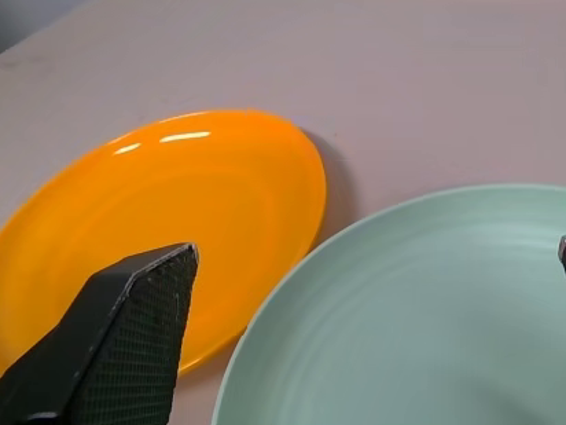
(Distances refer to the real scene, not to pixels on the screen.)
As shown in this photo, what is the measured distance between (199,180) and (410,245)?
0.149 m

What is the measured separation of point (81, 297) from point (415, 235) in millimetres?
177

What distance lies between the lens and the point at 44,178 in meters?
0.415

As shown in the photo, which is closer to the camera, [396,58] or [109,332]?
[109,332]

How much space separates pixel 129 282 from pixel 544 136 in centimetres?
24.6

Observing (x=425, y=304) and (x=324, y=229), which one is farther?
(x=324, y=229)

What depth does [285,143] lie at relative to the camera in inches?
12.13

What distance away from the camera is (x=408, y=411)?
7.28 inches

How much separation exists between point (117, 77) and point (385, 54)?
258mm

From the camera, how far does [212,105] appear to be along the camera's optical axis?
1.342 ft

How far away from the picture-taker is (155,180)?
34.6cm

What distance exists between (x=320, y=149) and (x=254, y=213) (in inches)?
2.42

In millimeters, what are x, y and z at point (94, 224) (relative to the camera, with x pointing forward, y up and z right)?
(331, -8, -111)

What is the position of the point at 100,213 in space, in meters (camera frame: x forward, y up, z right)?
(0.336, -0.001, -0.109)

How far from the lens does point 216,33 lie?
0.505 meters

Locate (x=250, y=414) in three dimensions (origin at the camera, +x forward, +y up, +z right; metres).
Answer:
(0.190, -0.071, -0.011)

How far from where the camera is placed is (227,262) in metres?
0.269

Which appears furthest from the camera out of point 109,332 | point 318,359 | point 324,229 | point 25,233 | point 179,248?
point 25,233

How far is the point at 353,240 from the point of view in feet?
0.742

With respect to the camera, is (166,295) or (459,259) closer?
(166,295)

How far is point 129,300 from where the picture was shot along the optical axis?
0.246ft

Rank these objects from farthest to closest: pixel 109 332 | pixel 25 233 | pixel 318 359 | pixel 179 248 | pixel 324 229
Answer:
pixel 25 233 > pixel 324 229 > pixel 318 359 > pixel 179 248 > pixel 109 332

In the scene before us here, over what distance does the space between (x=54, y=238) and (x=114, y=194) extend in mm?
43
